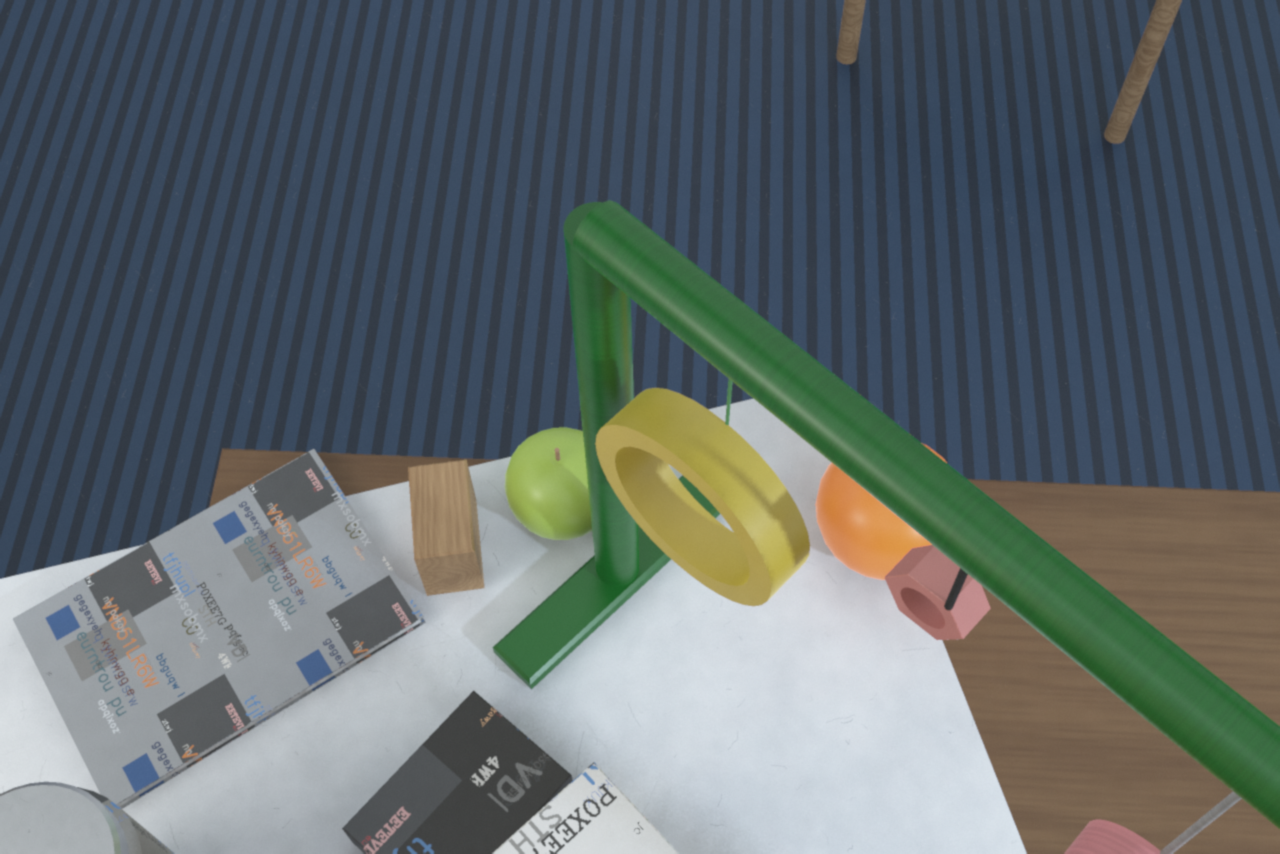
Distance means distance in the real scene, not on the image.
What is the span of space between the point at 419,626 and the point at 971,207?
4.262 feet

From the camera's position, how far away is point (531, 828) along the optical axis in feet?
2.049

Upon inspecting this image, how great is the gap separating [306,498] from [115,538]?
0.954m

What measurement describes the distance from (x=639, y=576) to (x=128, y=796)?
0.947ft

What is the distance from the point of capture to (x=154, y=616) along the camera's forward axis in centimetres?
79.9

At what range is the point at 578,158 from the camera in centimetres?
195.9

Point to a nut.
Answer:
[930, 592]

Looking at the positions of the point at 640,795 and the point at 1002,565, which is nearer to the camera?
the point at 1002,565

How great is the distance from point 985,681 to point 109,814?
44.4cm

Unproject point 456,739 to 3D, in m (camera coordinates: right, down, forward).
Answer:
(-0.093, 0.159, 0.743)

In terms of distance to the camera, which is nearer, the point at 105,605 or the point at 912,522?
the point at 912,522

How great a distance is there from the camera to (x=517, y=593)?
0.813 metres

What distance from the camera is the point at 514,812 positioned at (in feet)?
2.375

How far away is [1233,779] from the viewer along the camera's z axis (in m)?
0.435

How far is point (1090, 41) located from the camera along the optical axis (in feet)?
6.733

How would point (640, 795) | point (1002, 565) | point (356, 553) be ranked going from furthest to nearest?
point (356, 553) > point (640, 795) > point (1002, 565)

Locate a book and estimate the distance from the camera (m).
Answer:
(215, 627), 0.796 m

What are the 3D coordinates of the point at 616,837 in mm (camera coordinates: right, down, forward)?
(-10, 175, 622)

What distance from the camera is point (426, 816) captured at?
2.374 feet
